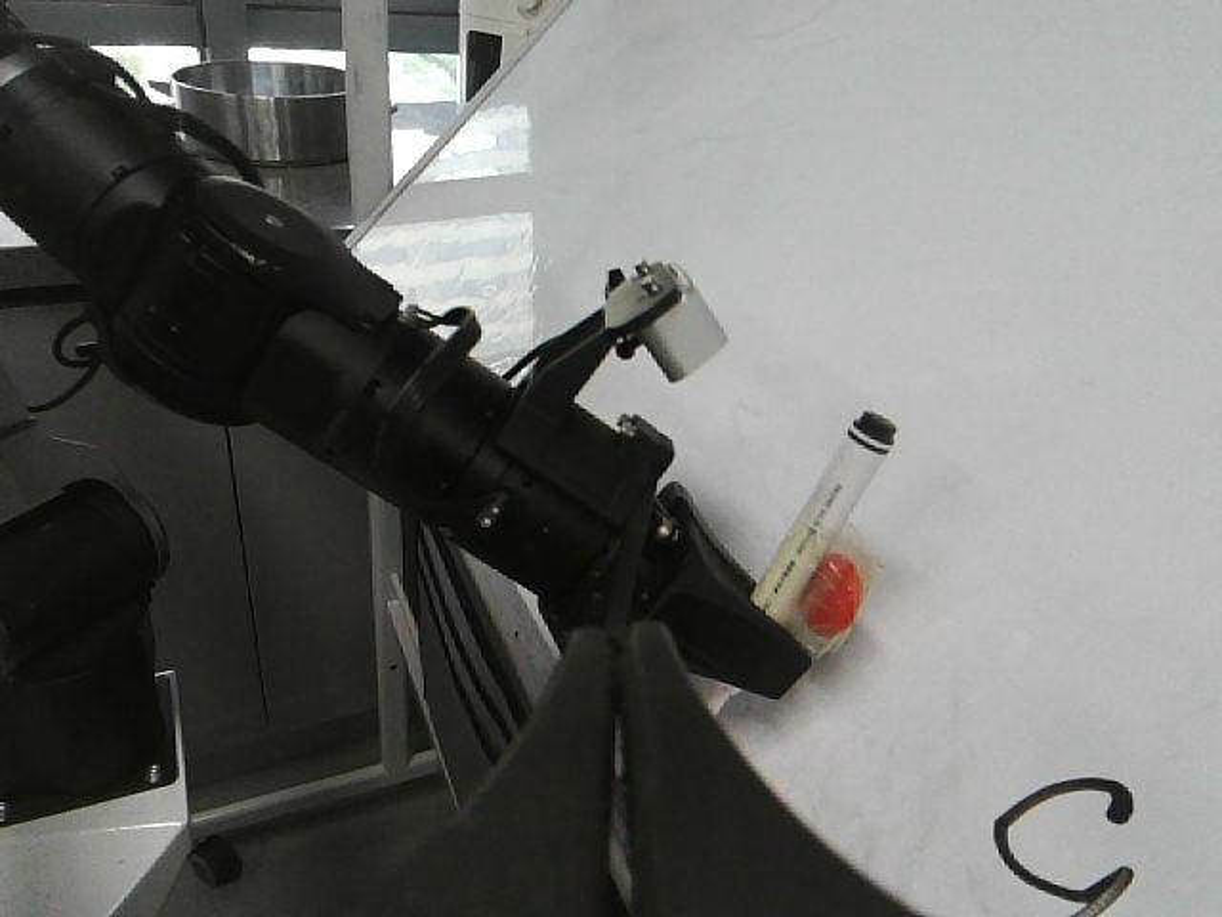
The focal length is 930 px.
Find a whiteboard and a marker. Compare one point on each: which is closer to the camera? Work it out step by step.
Whiteboard: pixel (940, 211), depth: about 42.6 cm
Marker: pixel (867, 444), depth: about 32.9 cm
Depths: 32.9 < 42.6
Answer: marker
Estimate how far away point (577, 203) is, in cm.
63.4
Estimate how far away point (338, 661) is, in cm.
127.7
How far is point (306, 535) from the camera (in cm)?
115.5
